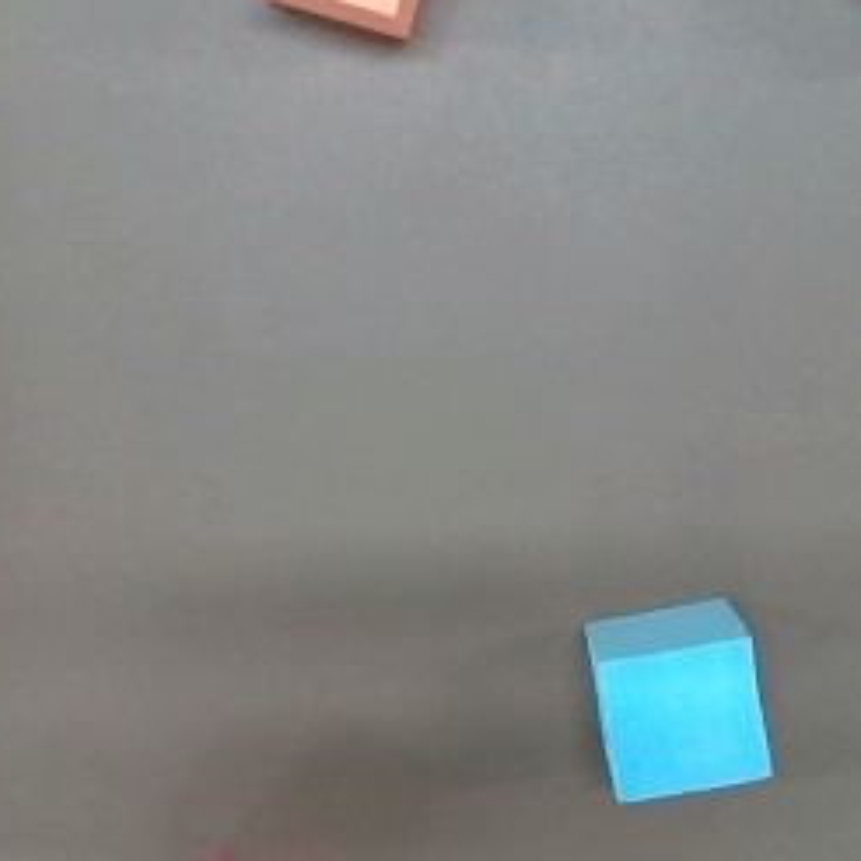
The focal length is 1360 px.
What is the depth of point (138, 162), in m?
0.565
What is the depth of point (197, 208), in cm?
56.7
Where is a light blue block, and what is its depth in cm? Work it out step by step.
Pixel: (677, 680)
Edge pixels: (664, 612), (695, 788)
Size in pixels = sqrt((695 - 664)^2 + (788 - 612)^2) = 179 px
True size ≈ 7.3 cm
Distance = focal length * true size / size in pixels = 1360 * 7.3 / 179 = 55.5 cm
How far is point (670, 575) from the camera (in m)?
0.581
